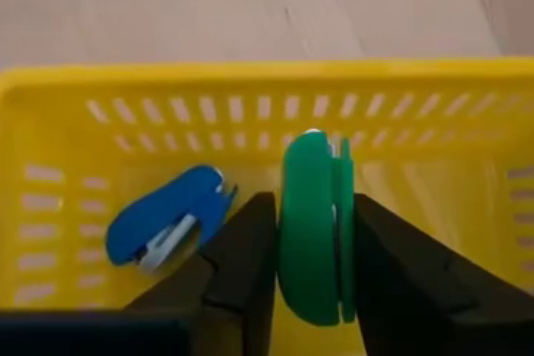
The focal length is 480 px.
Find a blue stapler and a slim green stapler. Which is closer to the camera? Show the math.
Blue stapler: at (166, 217), depth ≈ 14.1 cm
Slim green stapler: at (313, 224), depth ≈ 9.2 cm
Depths: 9.2 < 14.1
Answer: slim green stapler
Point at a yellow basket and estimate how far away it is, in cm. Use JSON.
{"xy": [40, 109], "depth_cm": 11.7}
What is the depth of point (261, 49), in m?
0.171
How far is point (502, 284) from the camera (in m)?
0.065
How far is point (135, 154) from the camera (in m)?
0.151
